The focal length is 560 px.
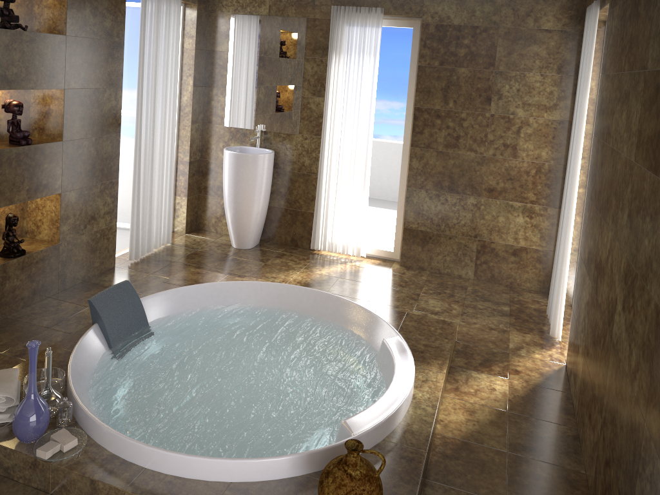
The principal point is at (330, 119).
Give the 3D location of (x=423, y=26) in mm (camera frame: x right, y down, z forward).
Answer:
(800, -790, 4752)

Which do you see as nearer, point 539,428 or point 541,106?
point 539,428

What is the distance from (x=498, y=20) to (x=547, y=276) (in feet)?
7.00

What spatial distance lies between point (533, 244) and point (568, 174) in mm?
956

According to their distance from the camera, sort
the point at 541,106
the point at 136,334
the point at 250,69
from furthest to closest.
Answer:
1. the point at 250,69
2. the point at 541,106
3. the point at 136,334

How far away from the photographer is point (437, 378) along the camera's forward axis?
9.61 feet

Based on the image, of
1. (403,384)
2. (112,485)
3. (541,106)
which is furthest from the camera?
(541,106)

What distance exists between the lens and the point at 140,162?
4522 mm

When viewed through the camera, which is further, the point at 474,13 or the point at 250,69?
the point at 250,69

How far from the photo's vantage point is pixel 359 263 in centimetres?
495

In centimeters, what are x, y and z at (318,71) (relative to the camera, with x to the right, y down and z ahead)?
(-11, -43, 507)

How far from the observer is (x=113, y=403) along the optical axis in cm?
259

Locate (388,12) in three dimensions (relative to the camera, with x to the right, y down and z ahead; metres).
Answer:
(0.51, -0.93, 4.84)

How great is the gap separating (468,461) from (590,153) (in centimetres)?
254

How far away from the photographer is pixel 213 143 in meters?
5.46

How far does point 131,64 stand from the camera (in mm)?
5332

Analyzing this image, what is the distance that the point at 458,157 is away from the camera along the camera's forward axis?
15.5 feet

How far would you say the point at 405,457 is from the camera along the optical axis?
2.30 meters

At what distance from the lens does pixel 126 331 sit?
3.19 metres

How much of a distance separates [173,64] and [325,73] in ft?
4.42

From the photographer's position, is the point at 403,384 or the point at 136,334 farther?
the point at 136,334

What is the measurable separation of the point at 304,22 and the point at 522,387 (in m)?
3.35

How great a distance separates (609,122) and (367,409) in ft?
5.94
